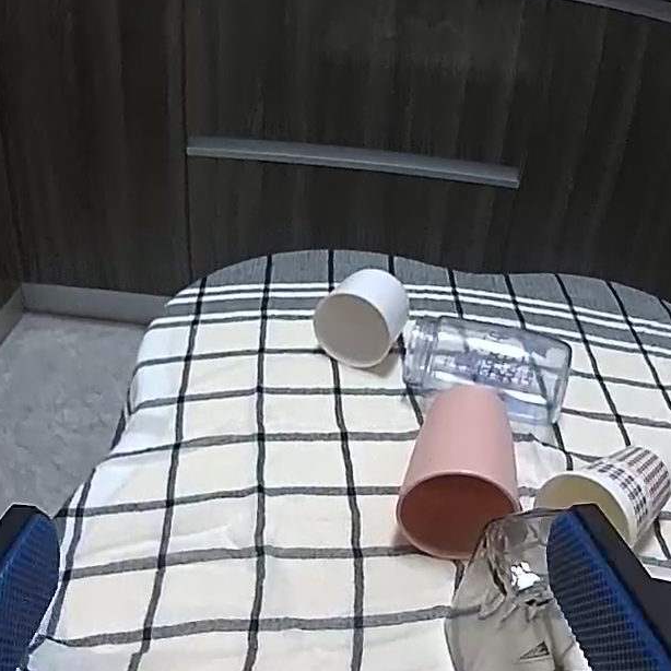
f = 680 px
> Give the depth of the white cup located at (x=362, y=320) relative to the camera. (Unit: cm) Format: JSON
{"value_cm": 53.9}
> Give the depth of the pink cup located at (x=459, y=483) relative to the camera. (Unit: cm) Format: JSON
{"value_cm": 38.1}
> Planning a pinch grasp on the white cup located at (x=362, y=320): how wide is it (cm)? Format: JSON
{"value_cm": 8.3}
